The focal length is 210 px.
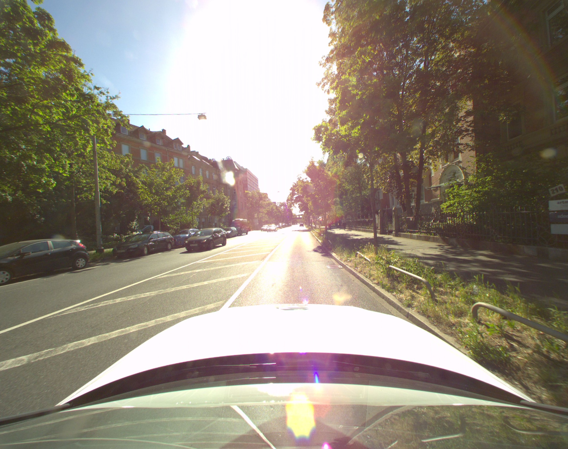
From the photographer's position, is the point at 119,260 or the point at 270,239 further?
the point at 270,239

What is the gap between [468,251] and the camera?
24.0 ft

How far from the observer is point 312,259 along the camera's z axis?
9.18 metres

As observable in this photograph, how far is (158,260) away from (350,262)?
936 cm

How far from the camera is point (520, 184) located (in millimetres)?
8308

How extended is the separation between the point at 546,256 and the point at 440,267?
290cm

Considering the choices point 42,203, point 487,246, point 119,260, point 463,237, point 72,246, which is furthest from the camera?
point 42,203

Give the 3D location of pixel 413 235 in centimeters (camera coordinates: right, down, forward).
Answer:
(706, 66, 1199)

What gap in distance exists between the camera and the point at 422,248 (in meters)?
8.71

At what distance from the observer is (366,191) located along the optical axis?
39.6 meters

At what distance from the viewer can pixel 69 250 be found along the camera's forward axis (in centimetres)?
930

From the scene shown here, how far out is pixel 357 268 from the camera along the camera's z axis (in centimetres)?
651

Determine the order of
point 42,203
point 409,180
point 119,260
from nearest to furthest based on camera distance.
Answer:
point 119,260
point 409,180
point 42,203

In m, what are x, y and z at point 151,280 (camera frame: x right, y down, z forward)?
(-4.02, 1.65, 6.23)

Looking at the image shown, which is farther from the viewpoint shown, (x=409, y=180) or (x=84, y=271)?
(x=409, y=180)

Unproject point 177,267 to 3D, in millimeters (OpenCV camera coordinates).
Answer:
(-4219, 1666, 8142)

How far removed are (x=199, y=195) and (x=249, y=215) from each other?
180ft

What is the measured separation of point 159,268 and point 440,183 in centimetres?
1944

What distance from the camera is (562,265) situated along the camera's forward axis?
15.5ft

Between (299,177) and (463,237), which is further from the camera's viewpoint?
(299,177)

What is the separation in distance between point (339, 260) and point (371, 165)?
3682 millimetres

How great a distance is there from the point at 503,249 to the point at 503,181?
3.77m

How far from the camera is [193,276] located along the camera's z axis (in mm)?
6544
